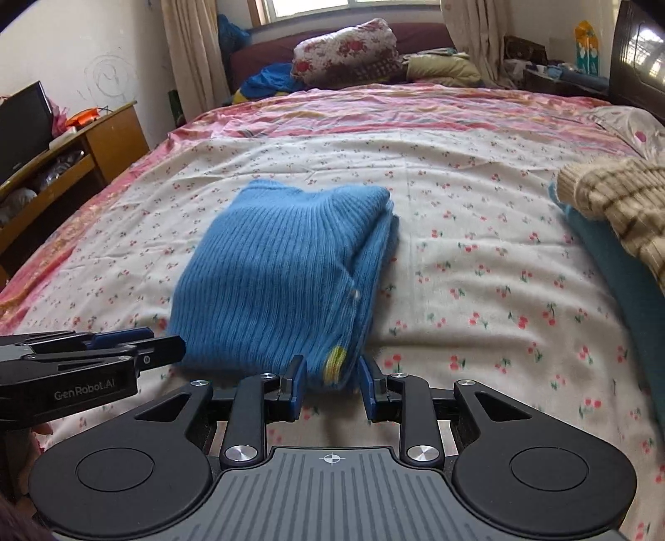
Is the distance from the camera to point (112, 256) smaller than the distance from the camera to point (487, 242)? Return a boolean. false
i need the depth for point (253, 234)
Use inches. The camera depth at point (253, 234) is 9.9 inches.
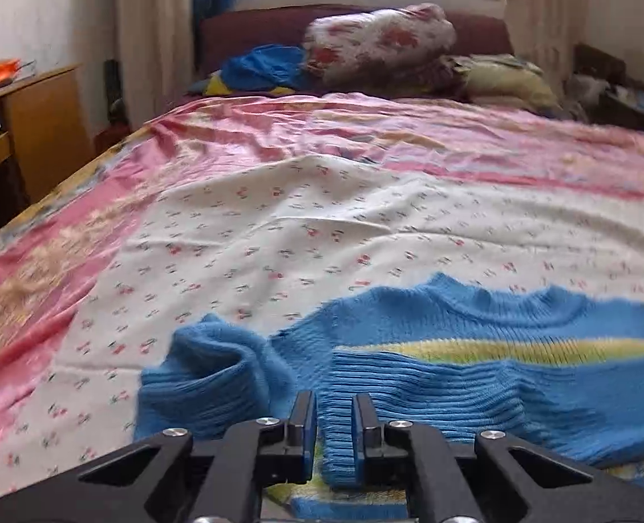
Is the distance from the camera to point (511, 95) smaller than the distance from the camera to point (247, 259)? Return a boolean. false
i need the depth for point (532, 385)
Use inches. The camera depth at point (532, 385) is 9.4 inches.
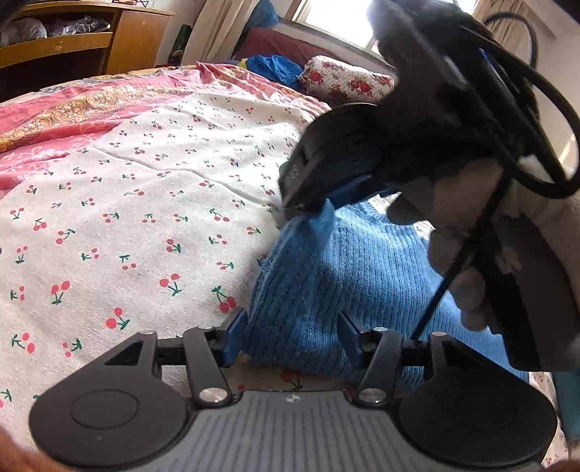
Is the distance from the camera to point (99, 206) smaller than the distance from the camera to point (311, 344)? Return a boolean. false
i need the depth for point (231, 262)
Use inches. The camera depth at point (231, 262) is 7.6 inches.
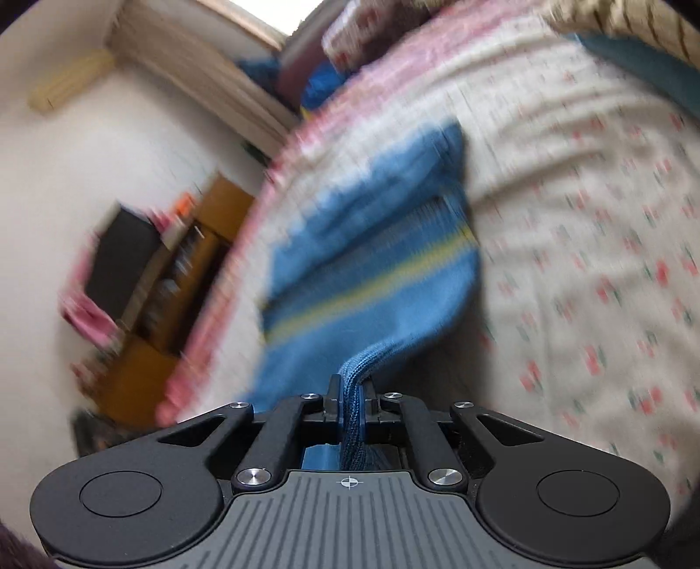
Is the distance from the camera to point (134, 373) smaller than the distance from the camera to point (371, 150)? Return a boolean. false
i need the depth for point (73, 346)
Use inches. The camera depth at point (73, 346) is 49.9 inches.
